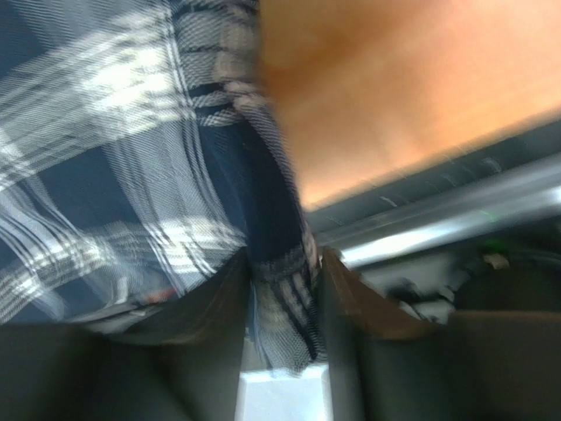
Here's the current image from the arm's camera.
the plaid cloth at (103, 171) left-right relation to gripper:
Left.
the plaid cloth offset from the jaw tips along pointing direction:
0.07 m.
